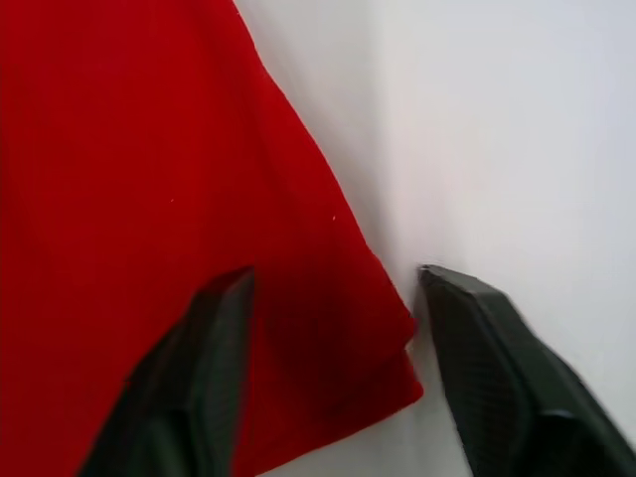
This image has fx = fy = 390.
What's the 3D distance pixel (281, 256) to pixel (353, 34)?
The distance is about 7 cm.

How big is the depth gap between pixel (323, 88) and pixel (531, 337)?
That's about 4 cm.

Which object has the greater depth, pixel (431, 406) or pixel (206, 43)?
Pixel (206, 43) is more distant.

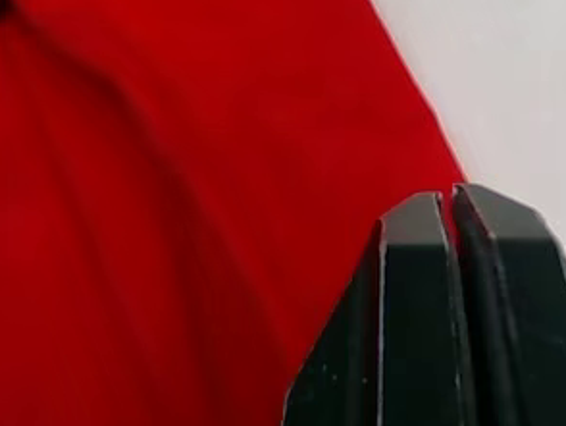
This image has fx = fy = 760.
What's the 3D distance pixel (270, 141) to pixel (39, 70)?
The distance is about 7 cm.

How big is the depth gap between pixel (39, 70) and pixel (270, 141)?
That's about 3 cm.

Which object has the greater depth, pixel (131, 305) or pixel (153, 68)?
Pixel (153, 68) is more distant.

